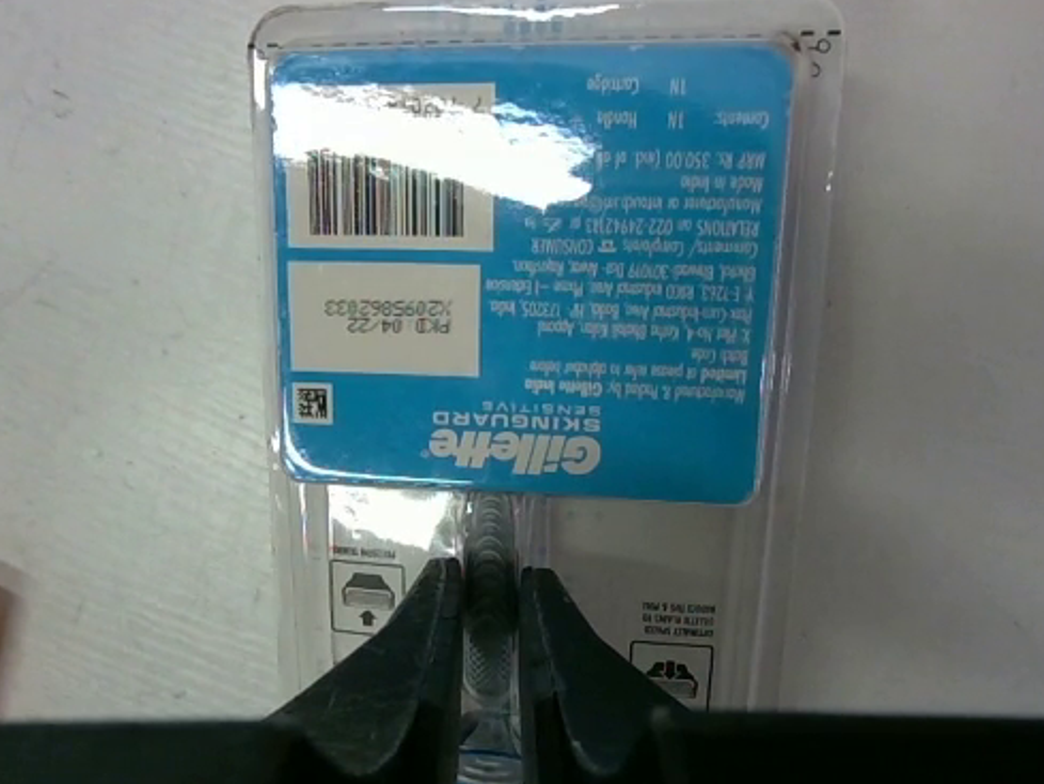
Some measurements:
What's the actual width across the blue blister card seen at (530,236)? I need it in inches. about 3.0 inches
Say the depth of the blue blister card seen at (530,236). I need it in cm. about 12.6 centimeters
